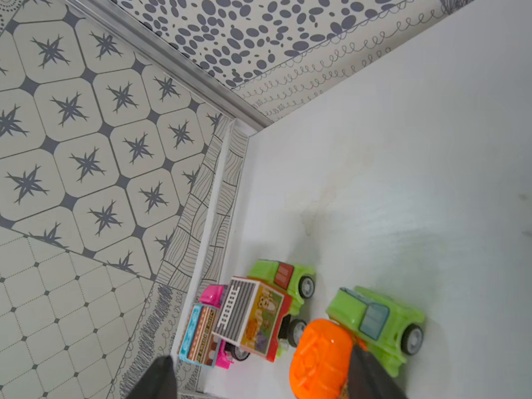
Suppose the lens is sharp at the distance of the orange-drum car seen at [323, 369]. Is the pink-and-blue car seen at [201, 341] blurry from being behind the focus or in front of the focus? Behind the focus
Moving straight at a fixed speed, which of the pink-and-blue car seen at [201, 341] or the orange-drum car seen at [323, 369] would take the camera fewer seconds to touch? The orange-drum car
